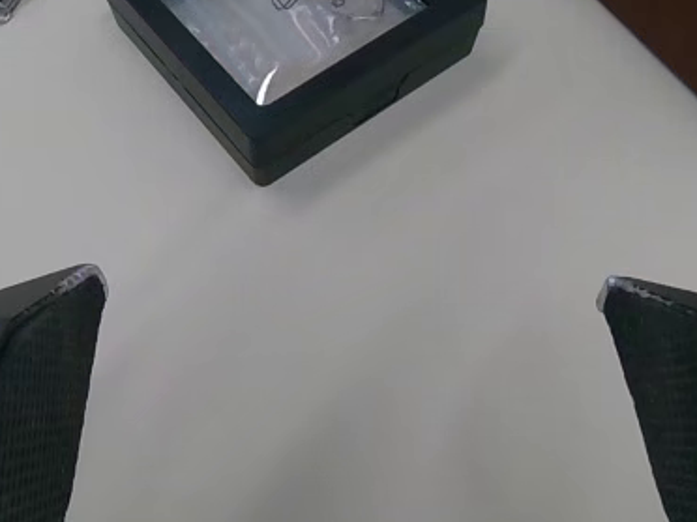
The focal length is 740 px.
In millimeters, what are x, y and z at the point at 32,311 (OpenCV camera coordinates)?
(-33, 5, 75)

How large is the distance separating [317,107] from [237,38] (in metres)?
0.042

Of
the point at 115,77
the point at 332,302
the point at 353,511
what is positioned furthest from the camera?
the point at 115,77

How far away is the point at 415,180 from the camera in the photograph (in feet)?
0.556

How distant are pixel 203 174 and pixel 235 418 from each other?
59mm

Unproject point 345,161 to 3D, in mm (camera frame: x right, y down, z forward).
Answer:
(-1, -23, 172)

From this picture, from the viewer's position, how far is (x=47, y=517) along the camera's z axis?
7.7 centimetres

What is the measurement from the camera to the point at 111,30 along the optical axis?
7.38 inches

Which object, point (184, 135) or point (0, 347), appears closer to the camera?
point (0, 347)

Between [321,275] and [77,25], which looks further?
[77,25]

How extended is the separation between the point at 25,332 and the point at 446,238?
0.106 metres

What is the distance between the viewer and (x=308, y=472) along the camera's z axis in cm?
13.4

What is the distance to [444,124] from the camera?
17.7cm

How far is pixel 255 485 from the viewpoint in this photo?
13.2cm

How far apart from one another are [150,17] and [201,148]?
33 millimetres

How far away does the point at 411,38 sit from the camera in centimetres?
16.7

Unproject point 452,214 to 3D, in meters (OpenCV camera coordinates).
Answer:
(0.023, -0.010, 0.166)

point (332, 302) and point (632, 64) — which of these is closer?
point (332, 302)

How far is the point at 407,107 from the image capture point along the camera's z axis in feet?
0.587

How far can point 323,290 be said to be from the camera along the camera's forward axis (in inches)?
6.16

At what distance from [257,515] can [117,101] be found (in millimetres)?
106

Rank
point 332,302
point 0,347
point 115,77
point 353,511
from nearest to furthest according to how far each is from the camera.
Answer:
point 0,347 → point 353,511 → point 332,302 → point 115,77

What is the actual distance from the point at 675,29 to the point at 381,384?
0.370 feet
